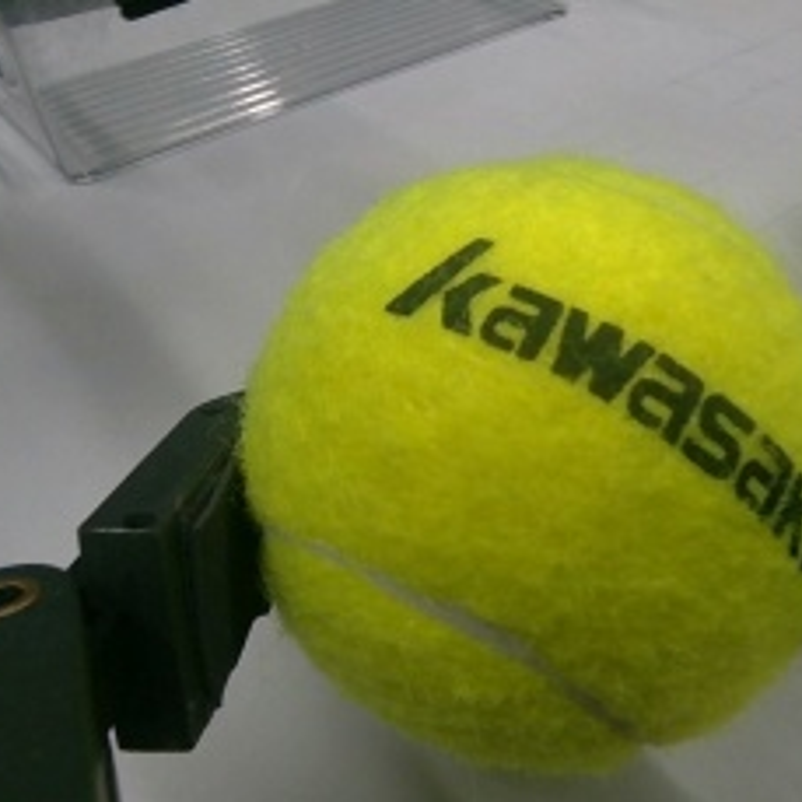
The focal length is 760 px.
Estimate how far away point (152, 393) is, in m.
0.186
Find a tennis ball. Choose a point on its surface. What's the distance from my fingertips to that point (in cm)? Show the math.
Where the fingertips would meet: pixel (524, 464), depth: about 11.2 cm
Tennis ball: pixel (551, 432), depth: about 4.9 cm
Forward = object depth - fingertip depth = 4.9 - 11.2 = -6.3 cm
Right of the fingertips: about -0.3 cm
Down from the fingertips: about -0.6 cm
Straight-line distance = sqrt(forward^2 + right^2 + down^2) = sqrt((-6.3)^2 + (-0.3)^2 + (-0.6)^2) = 6.3 cm
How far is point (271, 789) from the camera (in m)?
0.121
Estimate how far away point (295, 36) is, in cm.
35.4
